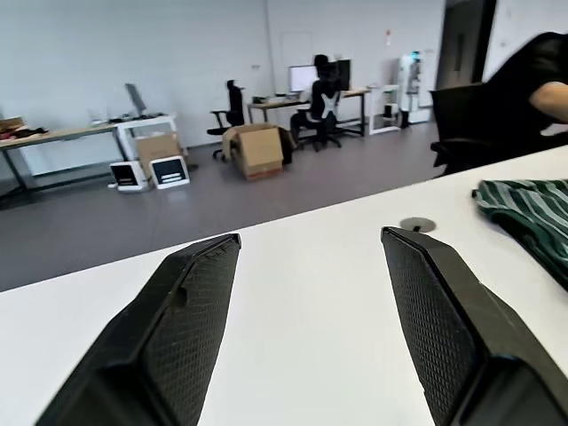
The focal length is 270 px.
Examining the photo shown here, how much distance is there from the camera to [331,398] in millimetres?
229

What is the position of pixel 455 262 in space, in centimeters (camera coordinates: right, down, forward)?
(4.0, 0.8, 6.6)

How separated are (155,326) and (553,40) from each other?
58.47 inches

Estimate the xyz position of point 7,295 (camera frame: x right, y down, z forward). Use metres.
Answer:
(-0.440, 0.103, 0.408)

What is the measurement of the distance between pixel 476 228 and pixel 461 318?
45.9 centimetres

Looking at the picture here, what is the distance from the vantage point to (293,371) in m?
0.26

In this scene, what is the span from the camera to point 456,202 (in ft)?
1.70

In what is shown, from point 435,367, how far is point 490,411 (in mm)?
13

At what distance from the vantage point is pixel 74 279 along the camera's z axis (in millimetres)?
425

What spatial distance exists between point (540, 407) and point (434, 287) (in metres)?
0.03

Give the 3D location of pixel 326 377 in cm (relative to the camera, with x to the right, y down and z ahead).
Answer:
(3.1, 13.7, 24.7)

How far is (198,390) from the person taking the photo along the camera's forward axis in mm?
68

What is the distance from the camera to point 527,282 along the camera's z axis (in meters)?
0.32

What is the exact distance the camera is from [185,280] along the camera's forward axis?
6.4cm

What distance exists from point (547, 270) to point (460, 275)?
0.40 m

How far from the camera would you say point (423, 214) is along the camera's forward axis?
1.615 ft

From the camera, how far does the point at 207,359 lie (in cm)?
7.4
